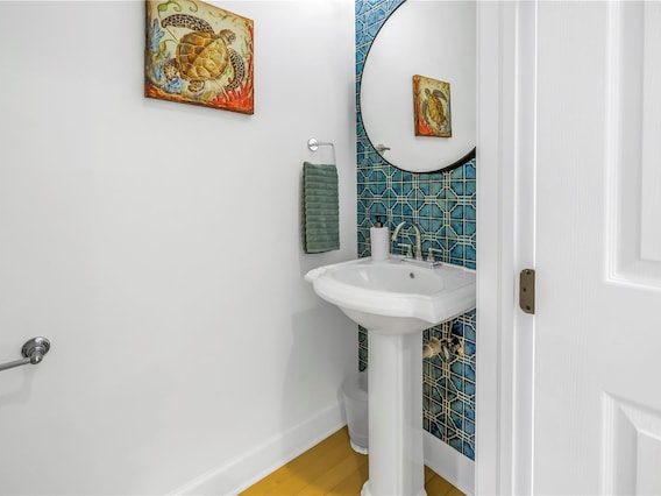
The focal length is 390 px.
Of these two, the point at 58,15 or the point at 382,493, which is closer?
the point at 58,15

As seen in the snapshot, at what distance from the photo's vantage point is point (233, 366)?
152cm

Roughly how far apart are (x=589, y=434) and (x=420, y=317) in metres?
0.46

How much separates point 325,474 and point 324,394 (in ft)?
1.10

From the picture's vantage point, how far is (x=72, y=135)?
113 centimetres

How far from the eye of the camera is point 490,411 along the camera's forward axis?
2.76 feet

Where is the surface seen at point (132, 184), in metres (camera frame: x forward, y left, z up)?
(1.24, 0.62, 0.20)

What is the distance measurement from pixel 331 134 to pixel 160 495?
154 centimetres

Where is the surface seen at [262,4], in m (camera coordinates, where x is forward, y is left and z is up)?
(1.49, 0.26, 0.93)

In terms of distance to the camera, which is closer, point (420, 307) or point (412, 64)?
point (420, 307)

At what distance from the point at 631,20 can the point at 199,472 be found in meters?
1.75

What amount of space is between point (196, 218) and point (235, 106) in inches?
16.8

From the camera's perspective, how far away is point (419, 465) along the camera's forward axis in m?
1.43

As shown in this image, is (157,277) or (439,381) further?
(439,381)

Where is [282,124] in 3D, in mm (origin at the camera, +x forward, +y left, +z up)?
(1581, 194, 503)

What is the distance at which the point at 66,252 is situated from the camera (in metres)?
1.15

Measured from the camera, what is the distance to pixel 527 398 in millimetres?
788

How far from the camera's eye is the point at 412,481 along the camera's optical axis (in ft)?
4.61

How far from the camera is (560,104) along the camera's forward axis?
69 cm

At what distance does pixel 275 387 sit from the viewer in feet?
5.40

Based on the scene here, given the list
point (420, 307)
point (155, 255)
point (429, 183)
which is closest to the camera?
point (420, 307)

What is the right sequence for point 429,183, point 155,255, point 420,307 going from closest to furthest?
point 420,307 < point 155,255 < point 429,183

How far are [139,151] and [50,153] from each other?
227 mm
